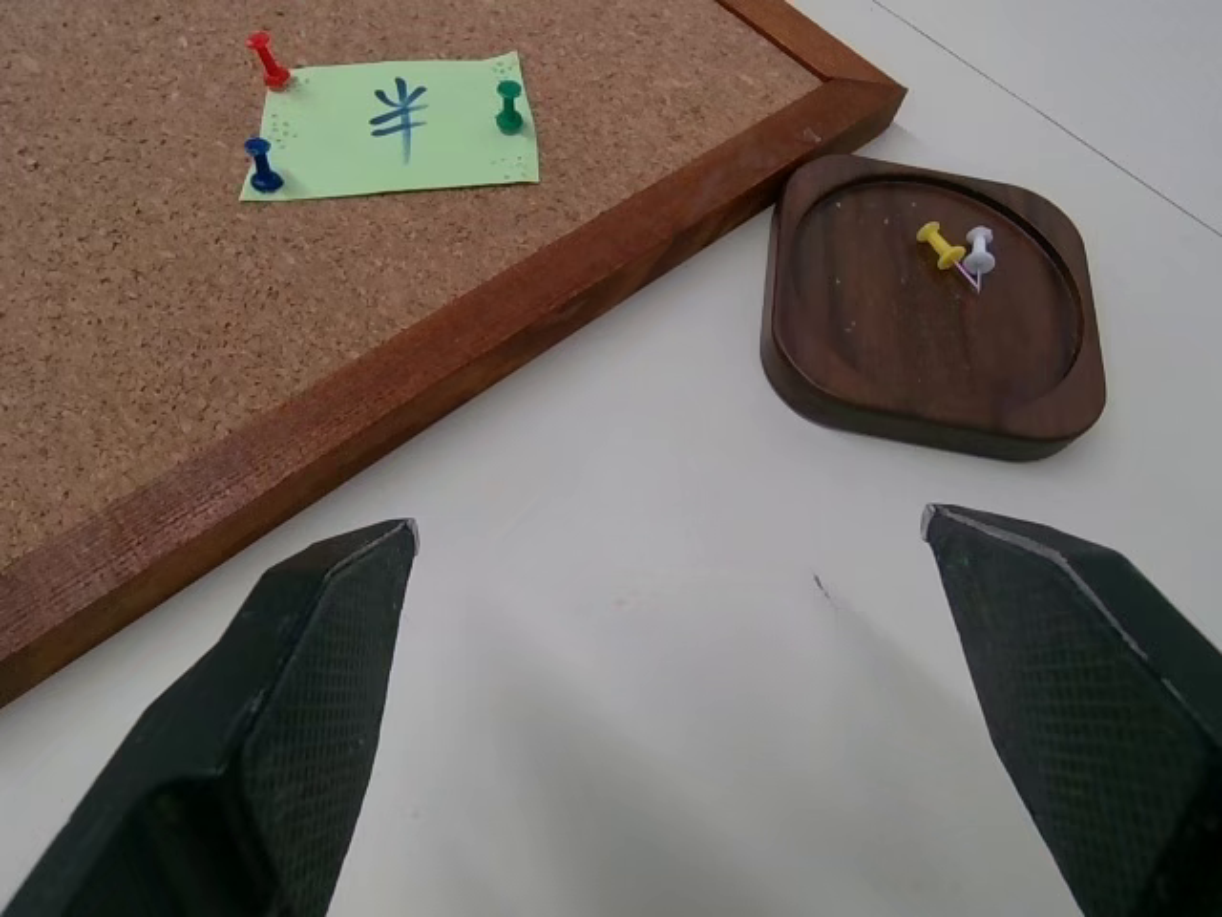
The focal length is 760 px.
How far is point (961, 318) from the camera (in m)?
0.201
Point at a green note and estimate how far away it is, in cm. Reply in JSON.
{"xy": [392, 127], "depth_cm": 21.2}
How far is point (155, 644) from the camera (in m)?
0.154
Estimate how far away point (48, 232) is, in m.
0.187
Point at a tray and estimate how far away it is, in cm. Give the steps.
Pixel: (860, 384)
Endpoints: (766, 278), (1099, 339)
Span in the image = √((1099 - 766)² + (339 - 278)²) = 339 px
Real span ≈ 9.0 cm
Distance from the camera = focal length × real span / span in the image = 760 × 9.0 / 339 = 20.2 cm
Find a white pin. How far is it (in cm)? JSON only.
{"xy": [982, 247], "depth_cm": 20.6}
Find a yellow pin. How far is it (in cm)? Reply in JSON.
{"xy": [938, 243], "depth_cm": 20.6}
